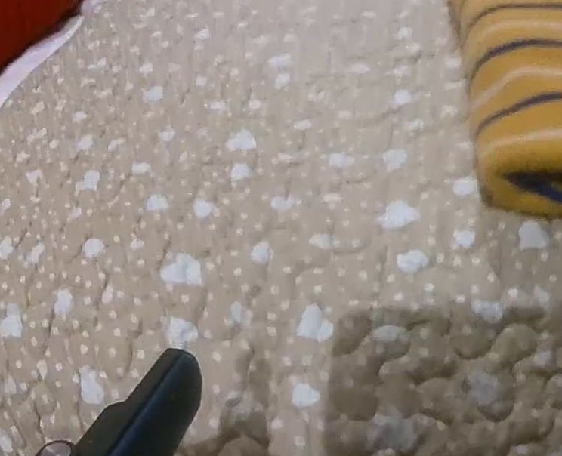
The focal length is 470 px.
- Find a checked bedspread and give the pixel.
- I can't see the checked bedspread here.
- Does this frame include the beige dotted bedspread?
- yes
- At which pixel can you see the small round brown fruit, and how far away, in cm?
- I'd need a view that shows the small round brown fruit, and this one doesn't.
- how far away is the spot at pixel (192, 442) from the camera in this shot
In cm, please. Roughly is fine.
- From where the picture was taken, the spot at pixel (192, 442) is about 16 cm away.
